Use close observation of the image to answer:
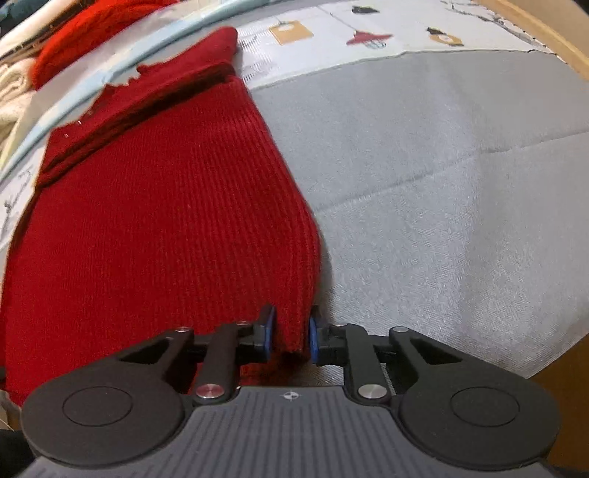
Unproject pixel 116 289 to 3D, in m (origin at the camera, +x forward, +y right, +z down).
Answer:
(0.178, -0.134, 0.032)

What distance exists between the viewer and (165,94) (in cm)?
30.6

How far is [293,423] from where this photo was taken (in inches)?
1.91

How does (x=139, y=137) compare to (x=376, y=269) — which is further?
(x=139, y=137)

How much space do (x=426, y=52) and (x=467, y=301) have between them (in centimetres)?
35.4

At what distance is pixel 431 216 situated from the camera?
0.188 metres

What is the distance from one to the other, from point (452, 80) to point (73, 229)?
19.11 inches

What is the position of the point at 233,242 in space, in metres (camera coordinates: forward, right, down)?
(0.181, -0.039, -0.004)

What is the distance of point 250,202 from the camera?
211 millimetres

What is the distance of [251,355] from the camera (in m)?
0.093

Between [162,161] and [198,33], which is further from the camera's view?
[198,33]

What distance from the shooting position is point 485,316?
0.487 feet

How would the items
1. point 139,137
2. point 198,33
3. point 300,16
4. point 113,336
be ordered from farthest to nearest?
point 198,33
point 300,16
point 139,137
point 113,336

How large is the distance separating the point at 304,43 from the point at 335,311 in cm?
40.0

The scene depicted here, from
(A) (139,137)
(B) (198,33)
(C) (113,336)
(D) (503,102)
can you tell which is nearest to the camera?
(C) (113,336)

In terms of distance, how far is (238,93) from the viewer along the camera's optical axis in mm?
286

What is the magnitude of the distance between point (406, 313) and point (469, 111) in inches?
9.10

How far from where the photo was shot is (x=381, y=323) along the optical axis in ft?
0.542

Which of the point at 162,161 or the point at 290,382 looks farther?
the point at 162,161

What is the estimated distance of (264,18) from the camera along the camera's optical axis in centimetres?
44.5

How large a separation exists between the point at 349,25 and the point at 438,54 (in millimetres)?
176

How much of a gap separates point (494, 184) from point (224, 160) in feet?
0.796

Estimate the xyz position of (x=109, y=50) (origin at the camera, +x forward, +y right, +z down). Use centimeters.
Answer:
(55.8, -58.1, -62.5)
